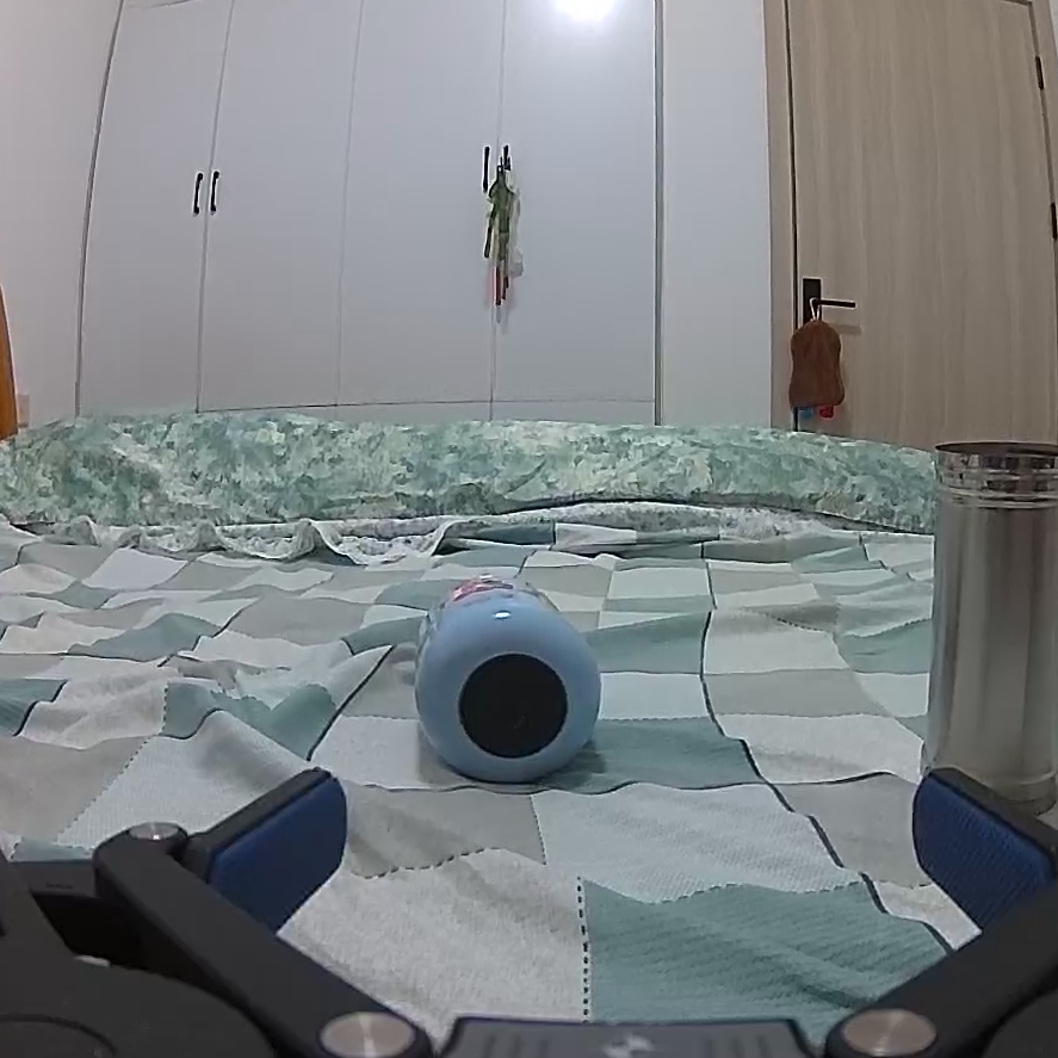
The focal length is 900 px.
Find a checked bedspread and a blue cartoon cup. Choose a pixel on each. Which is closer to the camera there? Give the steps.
Checked bedspread: pixel (697, 884), depth ~ 27.4 cm
Blue cartoon cup: pixel (508, 678), depth ~ 36.9 cm
Comparison: 27.4 < 36.9
Closer to the camera: checked bedspread
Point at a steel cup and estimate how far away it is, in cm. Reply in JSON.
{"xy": [1003, 616], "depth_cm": 32.1}
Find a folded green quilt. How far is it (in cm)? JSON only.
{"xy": [351, 478], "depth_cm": 120.3}
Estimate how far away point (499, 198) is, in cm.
221.9
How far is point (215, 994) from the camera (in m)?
0.067
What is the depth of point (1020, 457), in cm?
31.6
